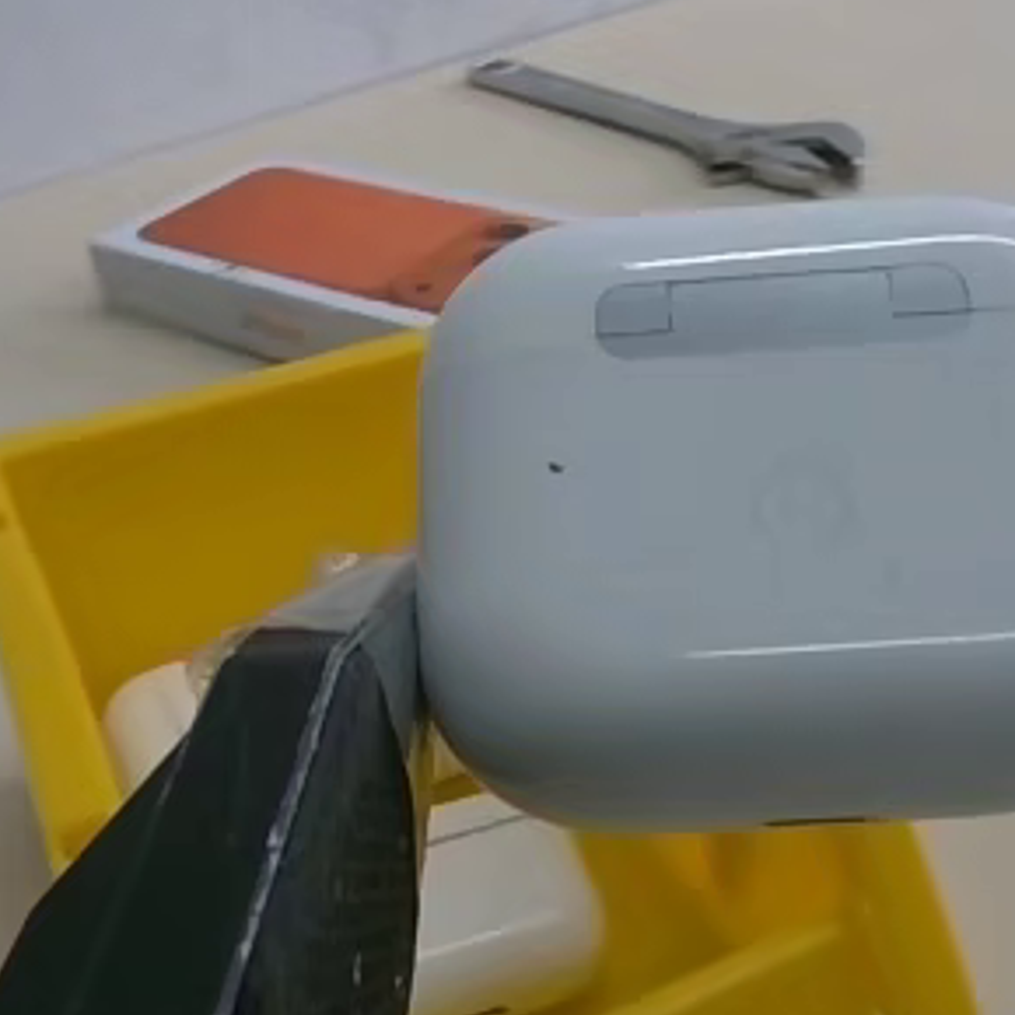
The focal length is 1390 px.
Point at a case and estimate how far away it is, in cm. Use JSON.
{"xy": [806, 509], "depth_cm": 9.2}
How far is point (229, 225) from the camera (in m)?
0.55
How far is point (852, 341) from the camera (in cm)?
9.7
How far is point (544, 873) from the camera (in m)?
0.25
